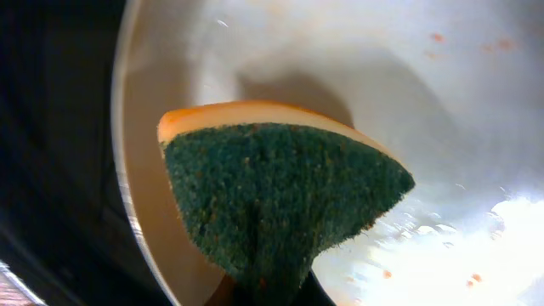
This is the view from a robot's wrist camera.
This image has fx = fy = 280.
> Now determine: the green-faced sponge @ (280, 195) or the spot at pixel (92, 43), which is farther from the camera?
spot at pixel (92, 43)
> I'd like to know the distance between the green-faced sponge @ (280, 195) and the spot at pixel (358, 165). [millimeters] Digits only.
23
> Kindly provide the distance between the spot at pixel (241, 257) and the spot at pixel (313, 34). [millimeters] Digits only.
74
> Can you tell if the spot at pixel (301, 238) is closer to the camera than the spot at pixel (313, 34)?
yes
